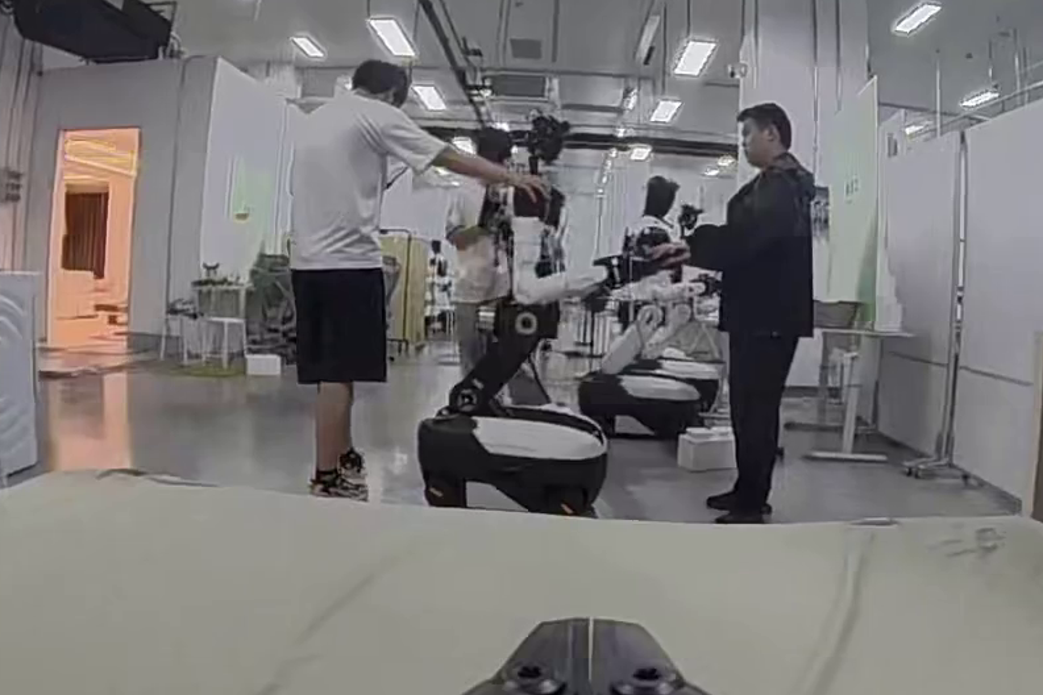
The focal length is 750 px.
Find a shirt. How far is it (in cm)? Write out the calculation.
Position in the image: (349, 142)
Endpoints: (299, 269), (389, 104)
Size in pixels = √((389 − 299)² + (269 − 104)²) = 188 px
Real size ≈ 68.7 cm
Distance from the camera = focal length × real size ÷ size in pixels = 750 × 68.7 ÷ 188 = 274.1 cm
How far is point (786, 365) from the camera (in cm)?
283.6
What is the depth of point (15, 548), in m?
0.85
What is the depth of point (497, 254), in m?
2.85
